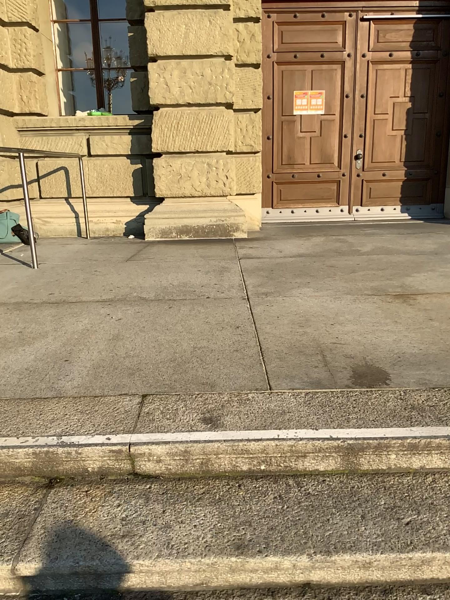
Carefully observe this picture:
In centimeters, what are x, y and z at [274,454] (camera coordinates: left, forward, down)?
(-16, 157, 51)

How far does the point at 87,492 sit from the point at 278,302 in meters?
1.78

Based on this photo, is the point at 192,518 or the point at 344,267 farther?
the point at 344,267

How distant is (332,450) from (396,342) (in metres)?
0.90

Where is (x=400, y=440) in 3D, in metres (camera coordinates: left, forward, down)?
(-0.56, 1.56, 0.46)

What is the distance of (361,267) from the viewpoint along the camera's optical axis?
389 cm

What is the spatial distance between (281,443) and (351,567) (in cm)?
38

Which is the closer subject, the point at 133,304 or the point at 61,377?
the point at 61,377

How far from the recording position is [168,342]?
2381 mm

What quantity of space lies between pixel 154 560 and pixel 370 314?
1833 mm

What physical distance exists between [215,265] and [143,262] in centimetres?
66

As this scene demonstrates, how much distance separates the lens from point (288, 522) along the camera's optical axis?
137 cm

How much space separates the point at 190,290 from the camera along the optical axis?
334cm

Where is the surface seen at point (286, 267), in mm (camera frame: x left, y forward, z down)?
(-498, 3998, -211)

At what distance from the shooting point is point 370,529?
52.7 inches

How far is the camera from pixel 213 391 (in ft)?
6.10

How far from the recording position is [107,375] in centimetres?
202

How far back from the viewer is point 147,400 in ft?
5.89

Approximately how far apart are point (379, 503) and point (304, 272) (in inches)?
98.7

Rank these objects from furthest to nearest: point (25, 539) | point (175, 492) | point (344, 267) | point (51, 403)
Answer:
point (344, 267), point (51, 403), point (175, 492), point (25, 539)

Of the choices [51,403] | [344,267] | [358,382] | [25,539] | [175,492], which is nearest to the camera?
[25,539]

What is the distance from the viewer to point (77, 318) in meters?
2.78
